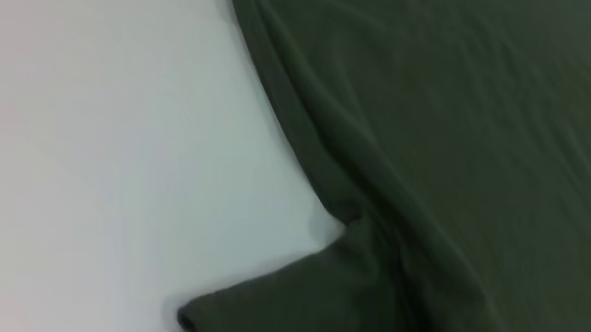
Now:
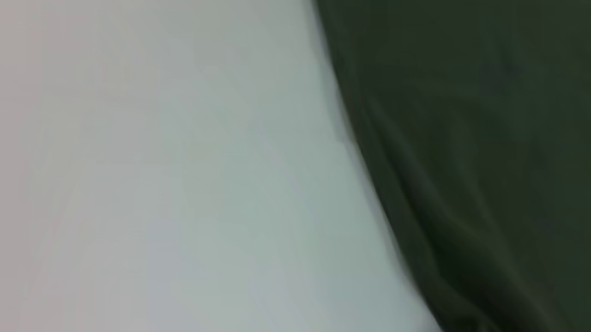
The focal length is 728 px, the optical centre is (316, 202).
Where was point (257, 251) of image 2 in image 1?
[110, 91]
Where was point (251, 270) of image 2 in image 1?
[100, 107]
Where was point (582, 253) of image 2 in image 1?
[446, 177]
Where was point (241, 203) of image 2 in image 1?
[101, 43]
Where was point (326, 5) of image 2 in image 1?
out of view
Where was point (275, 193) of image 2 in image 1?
[141, 45]
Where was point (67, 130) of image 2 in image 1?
out of view
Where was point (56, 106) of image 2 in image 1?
out of view
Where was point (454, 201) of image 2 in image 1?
[330, 102]
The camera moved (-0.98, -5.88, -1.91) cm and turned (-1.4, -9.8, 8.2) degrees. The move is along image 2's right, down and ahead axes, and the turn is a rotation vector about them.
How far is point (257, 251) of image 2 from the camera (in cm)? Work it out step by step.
In image 1: (110, 91)
Lens distortion: small
Without the rotation = (110, 91) rotated by (1.4, 9.8, -8.2) degrees = (224, 98)
Shift in y = 98 - 251 = -153 px
Pixels from centre = 98 - 202 = -104 px
Depth = (focal length * move down - pixels from centre * move ahead) / shift = (728 * (-5.88) - (-104) * (-1.91)) / (-153) = (-4280.64 - 198.64) / (-153) = -4479.28 / (-153) = 29.3 cm
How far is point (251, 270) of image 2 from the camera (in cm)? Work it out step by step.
In image 1: (100, 107)
Lens distortion: small
Without the rotation = (100, 107) rotated by (1.4, 9.8, -8.2) degrees = (217, 115)
Shift in y = 115 - 270 = -155 px
Pixels from centre = 115 - 202 = -87 px
Depth = (focal length * move down - pixels from centre * move ahead) / shift = (728 * (-5.88) - (-87) * (-1.91)) / (-155) = (-4280.64 - 166.17) / (-155) = -4446.81 / (-155) = 28.7 cm
